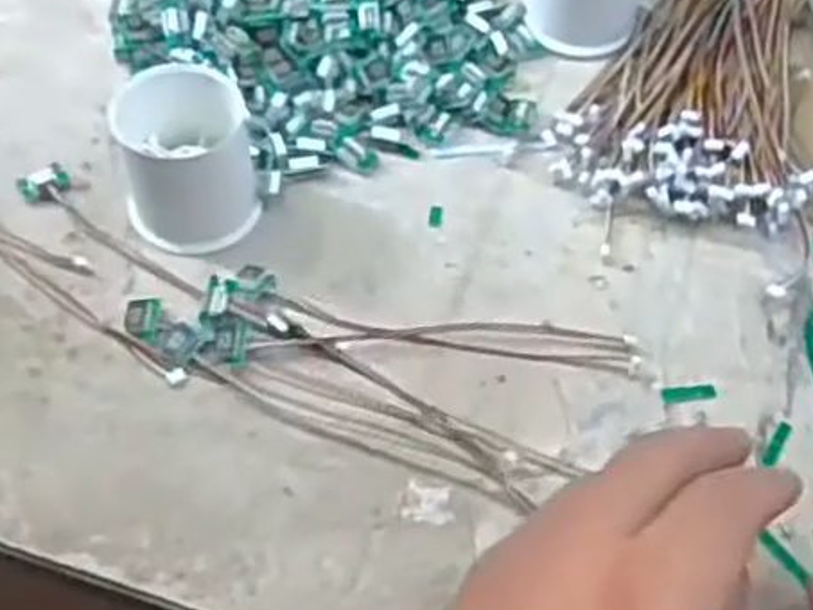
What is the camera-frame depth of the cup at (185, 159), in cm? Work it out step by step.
Edge pixels: (181, 62), (182, 255)
True span across the view ≈ 7.7 cm
Span in pixels = √((182 − 181)² + (255 − 62)²) = 193 px
Focal length ≈ 1090 px
Depth = focal length × true span ÷ span in pixels = 1090 × 7.7 ÷ 193 = 43.5 cm
